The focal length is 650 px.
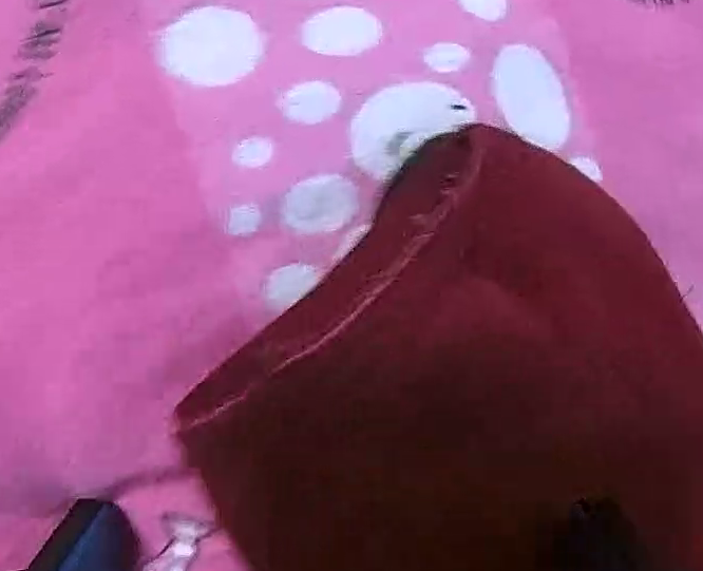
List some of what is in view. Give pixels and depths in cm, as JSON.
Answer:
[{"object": "maroon sleeve", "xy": [456, 384], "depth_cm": 9.7}, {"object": "pink penguin blanket", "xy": [13, 279], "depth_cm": 8.1}]

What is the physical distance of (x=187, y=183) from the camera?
0.089 m

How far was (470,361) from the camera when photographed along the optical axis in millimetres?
97

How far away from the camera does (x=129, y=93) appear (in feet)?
0.282

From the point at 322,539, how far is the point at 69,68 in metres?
0.078

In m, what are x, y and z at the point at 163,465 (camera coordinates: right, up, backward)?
(-0.028, -0.026, -0.090)

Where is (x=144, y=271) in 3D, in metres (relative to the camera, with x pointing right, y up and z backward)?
(-0.029, 0.002, -0.087)

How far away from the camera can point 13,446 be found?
0.269ft

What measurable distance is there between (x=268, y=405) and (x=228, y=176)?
0.033 meters

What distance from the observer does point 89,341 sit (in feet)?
0.278

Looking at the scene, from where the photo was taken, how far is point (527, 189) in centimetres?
10.1

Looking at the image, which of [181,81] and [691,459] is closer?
[181,81]

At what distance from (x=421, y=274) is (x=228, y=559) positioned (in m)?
0.051

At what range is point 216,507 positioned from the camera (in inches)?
3.48

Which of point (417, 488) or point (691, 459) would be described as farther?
point (691, 459)

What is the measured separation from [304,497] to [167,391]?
0.98 inches

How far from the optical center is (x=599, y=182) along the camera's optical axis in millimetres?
112
